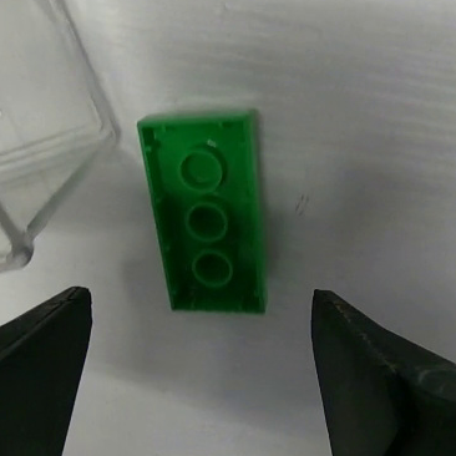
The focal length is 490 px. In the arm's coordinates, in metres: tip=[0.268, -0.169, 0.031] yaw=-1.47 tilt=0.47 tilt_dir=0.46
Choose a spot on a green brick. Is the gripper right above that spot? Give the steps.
Green brick: pixel (198, 156)
Going straight down, the gripper lands at: (205, 284)
Gap right in the picture ≈ -0.002 m
Gap up in the picture ≈ 0.042 m
Picture right, in the arm's axes = (cos(yaw), sin(yaw)) = (cos(-1.47), sin(-1.47)) = (0.101, -0.995)
Picture up, in the arm's axes = (-sin(yaw), cos(yaw)) = (0.995, 0.101)
Move = gap right × picture right + gap up × picture up = -0.002 × (0.101, -0.995) + 0.042 × (0.995, 0.101) = (0.042, 0.006) m
New position = tip + move = (0.268, -0.169) + (0.042, 0.006) = (0.310, -0.163) m
Length of the move = √(0.042² + 0.006²) = 0.042 m
Lined up (within 0.02 m)? 0.042 ≥ 0.02, so no
